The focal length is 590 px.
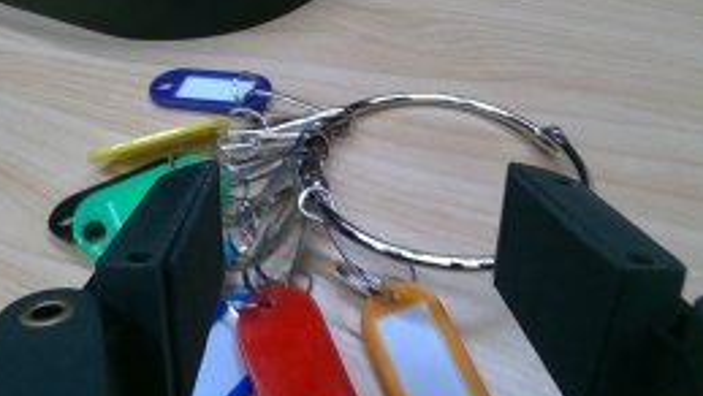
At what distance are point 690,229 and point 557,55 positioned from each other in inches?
3.41

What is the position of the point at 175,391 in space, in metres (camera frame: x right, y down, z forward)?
(-0.023, 0.025, 0.075)

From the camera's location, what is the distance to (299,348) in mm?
141

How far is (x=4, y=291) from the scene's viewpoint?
0.529 feet

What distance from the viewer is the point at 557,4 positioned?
0.256 meters

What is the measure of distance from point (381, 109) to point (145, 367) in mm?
153

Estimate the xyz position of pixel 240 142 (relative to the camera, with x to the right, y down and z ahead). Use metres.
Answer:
(-0.037, -0.018, 0.190)

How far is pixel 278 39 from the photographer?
0.240 meters

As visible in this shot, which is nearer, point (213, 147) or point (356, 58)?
point (213, 147)

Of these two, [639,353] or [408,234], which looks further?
[408,234]

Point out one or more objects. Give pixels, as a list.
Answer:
- key ring [419,180]

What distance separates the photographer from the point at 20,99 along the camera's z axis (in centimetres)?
21.5

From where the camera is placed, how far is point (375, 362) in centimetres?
14.7

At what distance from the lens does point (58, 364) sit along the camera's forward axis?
0.059 m

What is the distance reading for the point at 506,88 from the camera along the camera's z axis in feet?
0.720

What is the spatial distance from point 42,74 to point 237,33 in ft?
0.262

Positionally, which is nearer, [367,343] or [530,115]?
[367,343]

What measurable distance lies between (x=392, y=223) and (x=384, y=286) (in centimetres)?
2.6
